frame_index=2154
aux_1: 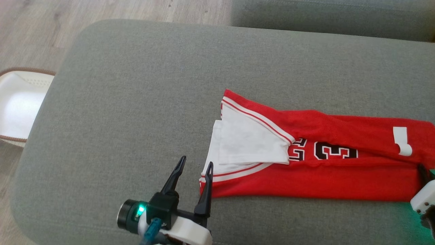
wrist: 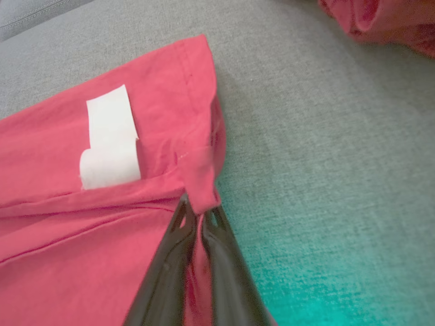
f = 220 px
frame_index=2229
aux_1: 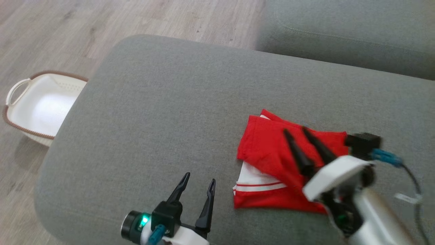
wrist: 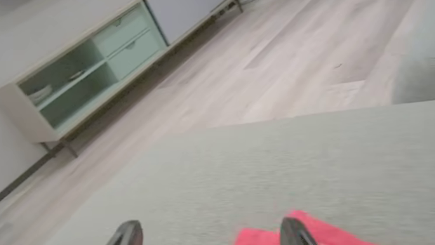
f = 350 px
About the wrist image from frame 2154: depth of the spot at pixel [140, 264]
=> ~8.8 centimetres
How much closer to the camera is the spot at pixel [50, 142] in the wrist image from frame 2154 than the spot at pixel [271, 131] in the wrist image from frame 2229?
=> 31.2 centimetres
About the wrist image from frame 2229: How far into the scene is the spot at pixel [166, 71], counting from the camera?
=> ~270.9 centimetres
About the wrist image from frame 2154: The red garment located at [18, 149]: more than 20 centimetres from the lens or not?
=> no
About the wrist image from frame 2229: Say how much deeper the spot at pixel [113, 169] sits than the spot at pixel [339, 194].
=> ~133.8 centimetres
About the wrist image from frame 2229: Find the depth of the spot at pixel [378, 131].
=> ~32.7 centimetres
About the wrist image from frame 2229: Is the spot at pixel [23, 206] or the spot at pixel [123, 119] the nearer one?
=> the spot at pixel [23, 206]
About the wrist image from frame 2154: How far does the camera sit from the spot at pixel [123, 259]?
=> ~8.9 centimetres
